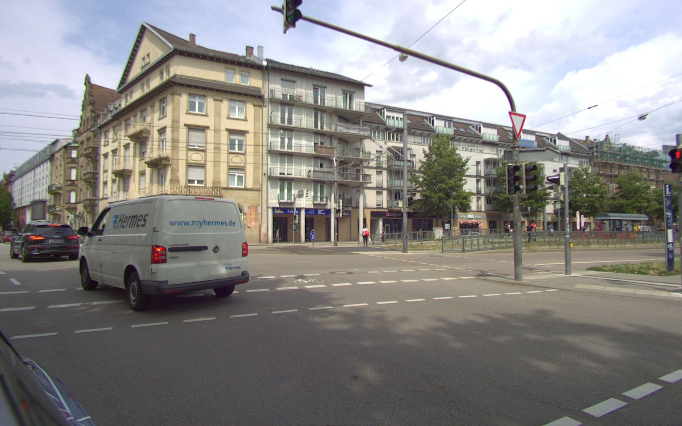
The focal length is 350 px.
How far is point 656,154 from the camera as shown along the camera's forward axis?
257 ft

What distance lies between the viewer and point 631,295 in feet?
26.5

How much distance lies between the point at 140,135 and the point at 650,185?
80.1m

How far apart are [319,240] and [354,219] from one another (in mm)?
5556

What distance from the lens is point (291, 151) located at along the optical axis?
3956cm

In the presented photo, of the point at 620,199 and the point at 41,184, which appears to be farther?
the point at 41,184

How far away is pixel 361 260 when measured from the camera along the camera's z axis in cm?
1766

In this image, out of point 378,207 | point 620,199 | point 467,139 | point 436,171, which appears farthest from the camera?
point 620,199

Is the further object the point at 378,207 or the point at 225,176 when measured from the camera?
the point at 378,207

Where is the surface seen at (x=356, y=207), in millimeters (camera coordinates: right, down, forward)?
(2765, -576, 47341)

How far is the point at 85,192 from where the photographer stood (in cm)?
5363

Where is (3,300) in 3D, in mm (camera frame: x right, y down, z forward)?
(-7152, 1850, 7632)

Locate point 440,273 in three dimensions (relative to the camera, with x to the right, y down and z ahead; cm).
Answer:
(367, 208, 1235)

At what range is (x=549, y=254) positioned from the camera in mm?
22669

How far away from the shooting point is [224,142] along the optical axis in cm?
3642

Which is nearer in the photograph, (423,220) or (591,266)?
(591,266)

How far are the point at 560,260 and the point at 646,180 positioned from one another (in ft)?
212

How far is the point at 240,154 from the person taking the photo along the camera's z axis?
1737 inches

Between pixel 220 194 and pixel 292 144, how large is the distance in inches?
379

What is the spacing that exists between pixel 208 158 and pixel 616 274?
3338 cm

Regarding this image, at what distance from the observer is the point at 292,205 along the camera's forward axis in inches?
1544

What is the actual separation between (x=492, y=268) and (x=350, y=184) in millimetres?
28530

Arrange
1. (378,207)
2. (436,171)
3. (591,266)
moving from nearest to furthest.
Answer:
(591,266) → (436,171) → (378,207)
